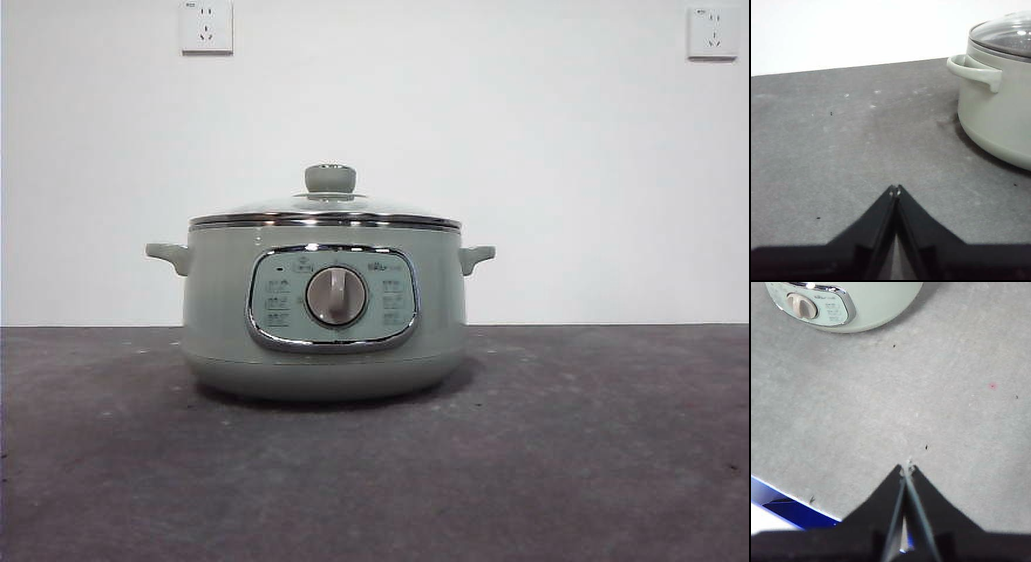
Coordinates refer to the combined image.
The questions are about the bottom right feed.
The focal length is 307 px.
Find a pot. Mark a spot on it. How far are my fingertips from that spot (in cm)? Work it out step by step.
Where the fingertips would meet: pixel (911, 486), depth: about 12.3 cm
Pot: pixel (845, 293), depth: about 37.7 cm
Ahead = object depth - fingertip depth = 37.7 - 12.3 = 25.4 cm
Right of the fingertips: about -7.8 cm
Down from the fingertips: about -17.5 cm
Distance = sqrt(ahead^2 + right^2 + down^2) = sqrt(25.4^2 + (-7.8)^2 + (-17.5)^2) = 31.8 cm
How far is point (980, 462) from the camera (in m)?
0.408
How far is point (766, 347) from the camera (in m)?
0.475
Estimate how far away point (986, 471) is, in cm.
40.4
